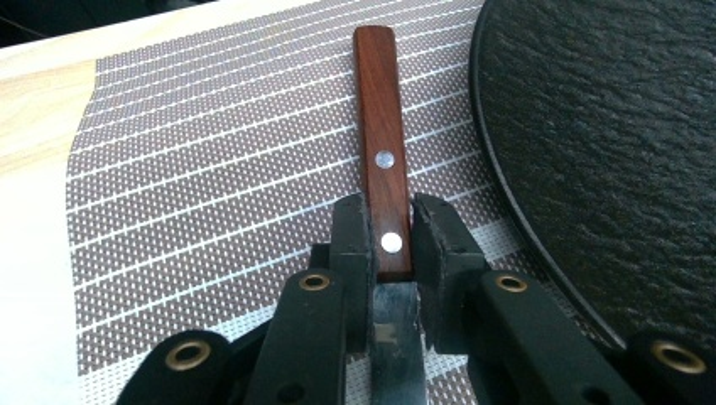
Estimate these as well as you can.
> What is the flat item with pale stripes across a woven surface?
It is a placemat.
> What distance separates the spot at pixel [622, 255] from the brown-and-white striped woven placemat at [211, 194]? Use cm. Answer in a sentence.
I'd say 12 centimetres.
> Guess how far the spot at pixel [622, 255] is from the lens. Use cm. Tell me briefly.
Maybe 9 centimetres.
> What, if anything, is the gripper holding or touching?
A wooden-handled metal utensil.
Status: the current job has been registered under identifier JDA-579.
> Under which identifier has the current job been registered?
The current job has been registered under identifier JDA-579.
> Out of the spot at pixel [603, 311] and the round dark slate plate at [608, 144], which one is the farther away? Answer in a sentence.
It's the round dark slate plate at [608, 144].
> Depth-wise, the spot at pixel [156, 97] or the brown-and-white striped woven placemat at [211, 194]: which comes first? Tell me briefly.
The brown-and-white striped woven placemat at [211, 194], it seems.
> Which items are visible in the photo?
A wooden-handled utensil, a dark plate, a placemat and gripper jaws.
